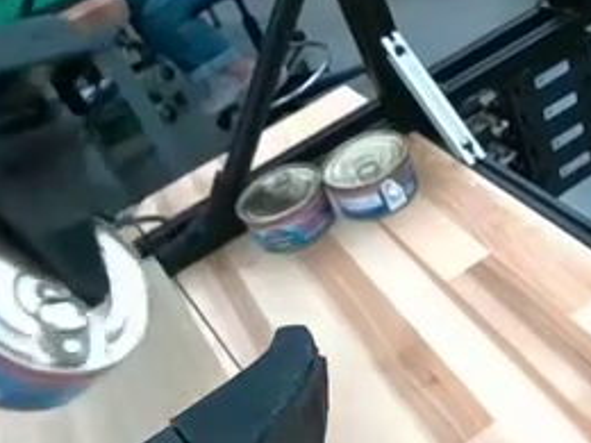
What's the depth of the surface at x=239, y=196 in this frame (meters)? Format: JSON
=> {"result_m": 0.745}
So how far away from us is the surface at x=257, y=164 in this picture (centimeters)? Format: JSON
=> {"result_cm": 83.4}
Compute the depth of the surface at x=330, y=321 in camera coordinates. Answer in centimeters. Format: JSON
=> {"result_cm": 59.3}
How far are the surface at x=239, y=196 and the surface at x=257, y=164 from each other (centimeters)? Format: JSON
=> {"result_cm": 9.8}
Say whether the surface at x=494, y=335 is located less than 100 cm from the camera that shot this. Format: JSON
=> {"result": true}
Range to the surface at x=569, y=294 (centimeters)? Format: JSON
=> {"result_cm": 50.2}
